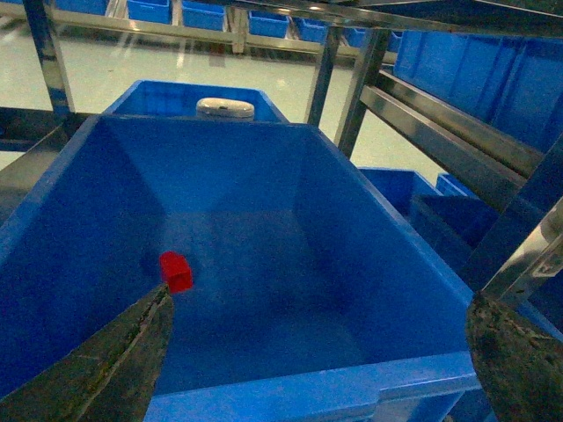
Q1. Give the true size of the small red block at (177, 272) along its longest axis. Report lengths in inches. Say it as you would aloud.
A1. Two inches

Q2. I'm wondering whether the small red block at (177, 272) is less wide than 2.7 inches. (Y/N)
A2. Y

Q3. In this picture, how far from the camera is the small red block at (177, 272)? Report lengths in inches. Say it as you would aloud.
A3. Eighteen inches

